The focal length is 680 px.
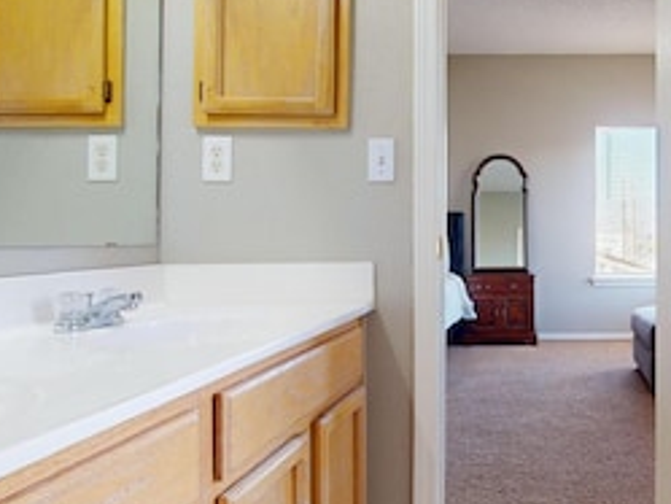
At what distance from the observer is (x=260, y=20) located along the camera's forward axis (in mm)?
1866

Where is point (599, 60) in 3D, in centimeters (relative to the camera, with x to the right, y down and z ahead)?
(239, -177, 580)

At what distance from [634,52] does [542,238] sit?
74.9 inches

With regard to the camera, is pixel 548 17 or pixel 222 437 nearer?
pixel 222 437

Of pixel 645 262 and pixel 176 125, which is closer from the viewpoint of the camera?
pixel 176 125

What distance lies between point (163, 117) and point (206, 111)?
0.12m

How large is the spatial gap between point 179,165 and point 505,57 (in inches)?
187

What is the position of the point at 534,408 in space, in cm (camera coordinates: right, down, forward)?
(109, 86, 361)

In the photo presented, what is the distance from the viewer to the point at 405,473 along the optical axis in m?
1.81

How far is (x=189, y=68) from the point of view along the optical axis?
6.38 ft

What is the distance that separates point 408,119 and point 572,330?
15.2 ft

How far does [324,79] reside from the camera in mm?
1808

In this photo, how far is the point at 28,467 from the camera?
72 cm

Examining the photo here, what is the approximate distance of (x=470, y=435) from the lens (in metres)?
3.23

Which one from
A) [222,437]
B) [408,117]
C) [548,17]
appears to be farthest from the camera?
[548,17]

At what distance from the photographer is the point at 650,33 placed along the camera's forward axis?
5.00 metres

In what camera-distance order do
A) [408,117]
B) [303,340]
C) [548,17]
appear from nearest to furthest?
[303,340] → [408,117] → [548,17]

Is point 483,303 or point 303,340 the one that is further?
point 483,303

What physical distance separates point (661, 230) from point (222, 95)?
46.3 inches

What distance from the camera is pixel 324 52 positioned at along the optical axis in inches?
71.0

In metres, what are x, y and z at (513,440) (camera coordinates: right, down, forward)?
(0.82, 0.88, 3.08)

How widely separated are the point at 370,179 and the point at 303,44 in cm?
38

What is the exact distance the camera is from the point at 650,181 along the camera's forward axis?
5643mm
